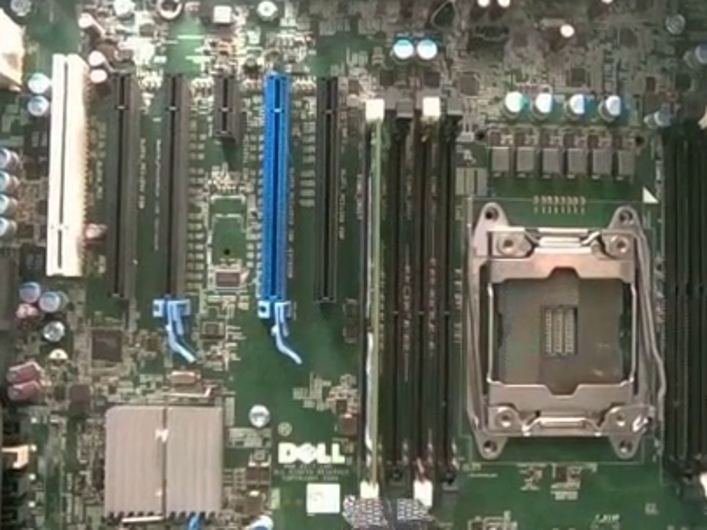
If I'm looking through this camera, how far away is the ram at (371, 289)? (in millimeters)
~275 millimeters.
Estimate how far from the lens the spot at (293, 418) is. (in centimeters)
~27.8 centimeters.
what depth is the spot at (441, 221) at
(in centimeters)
~28.0 centimeters.
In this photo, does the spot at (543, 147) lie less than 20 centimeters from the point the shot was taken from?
No.
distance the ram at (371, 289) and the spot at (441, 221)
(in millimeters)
~40 millimeters.
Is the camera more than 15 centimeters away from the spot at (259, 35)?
Yes.
